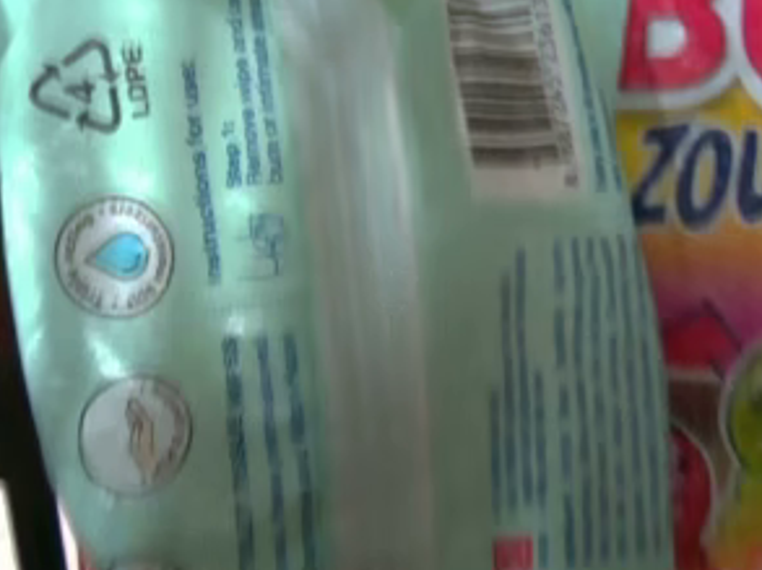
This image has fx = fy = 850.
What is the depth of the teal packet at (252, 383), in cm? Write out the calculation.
Real size: about 7.4 cm
Edge pixels: (31, 400), (658, 352)
Apparent size = sqrt((658 - 31)^2 + (400 - 352)^2) = 629 px
Depth = focal length * real size / apparent size = 850 * 7.4 / 629 = 10.0 cm
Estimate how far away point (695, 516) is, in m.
0.12
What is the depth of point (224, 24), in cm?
8.9
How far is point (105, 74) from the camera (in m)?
0.09
